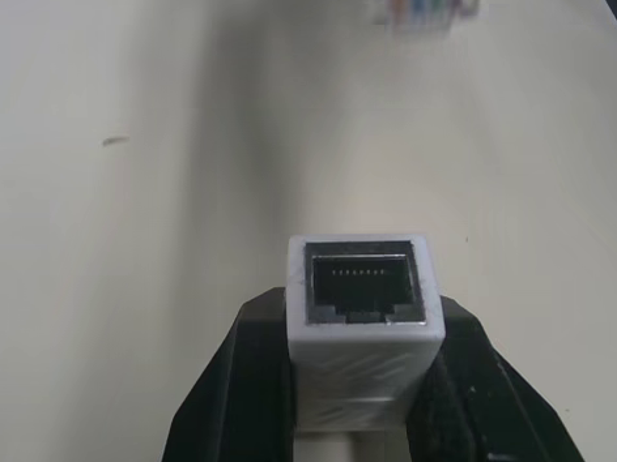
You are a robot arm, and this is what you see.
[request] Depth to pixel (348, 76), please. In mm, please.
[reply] 164
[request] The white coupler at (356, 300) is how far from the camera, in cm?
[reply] 7.1
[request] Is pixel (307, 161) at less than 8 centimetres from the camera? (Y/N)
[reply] N
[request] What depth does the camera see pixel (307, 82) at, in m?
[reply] 0.162
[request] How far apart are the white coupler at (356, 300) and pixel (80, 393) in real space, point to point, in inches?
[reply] 2.4
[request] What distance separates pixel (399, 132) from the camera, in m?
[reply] 0.149
